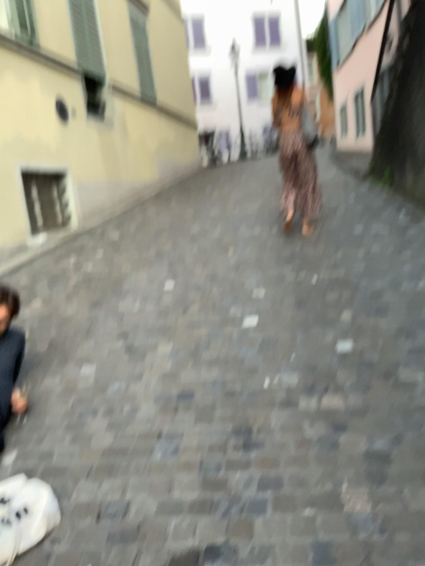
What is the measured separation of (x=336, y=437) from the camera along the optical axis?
198 cm

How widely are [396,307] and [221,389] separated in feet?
4.40

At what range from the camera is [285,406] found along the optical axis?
7.15 ft

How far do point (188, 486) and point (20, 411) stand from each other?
0.89 meters

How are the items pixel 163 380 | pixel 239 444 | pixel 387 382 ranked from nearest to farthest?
pixel 239 444 → pixel 387 382 → pixel 163 380

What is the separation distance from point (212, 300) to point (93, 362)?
0.99 meters

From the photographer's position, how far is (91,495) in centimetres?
176

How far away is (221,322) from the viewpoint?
3.06m

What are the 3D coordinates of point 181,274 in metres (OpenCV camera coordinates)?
(-0.24, -0.02, 3.75)

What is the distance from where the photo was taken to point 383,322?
2848 mm

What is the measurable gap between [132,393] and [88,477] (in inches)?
23.7

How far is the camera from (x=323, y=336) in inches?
109

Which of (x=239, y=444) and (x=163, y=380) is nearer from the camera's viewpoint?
(x=239, y=444)

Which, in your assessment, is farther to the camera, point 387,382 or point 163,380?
point 163,380

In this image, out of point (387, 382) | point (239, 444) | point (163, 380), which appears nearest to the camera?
point (239, 444)

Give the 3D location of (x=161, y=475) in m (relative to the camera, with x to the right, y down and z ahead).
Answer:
(-0.19, 0.77, 1.85)

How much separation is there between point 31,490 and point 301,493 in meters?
0.97

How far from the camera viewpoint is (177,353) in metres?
2.74

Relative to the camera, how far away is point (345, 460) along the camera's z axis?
1874 mm

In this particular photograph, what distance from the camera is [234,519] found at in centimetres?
159

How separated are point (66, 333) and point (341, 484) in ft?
6.91

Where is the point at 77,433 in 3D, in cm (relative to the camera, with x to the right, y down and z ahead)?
(-61, 71, 216)
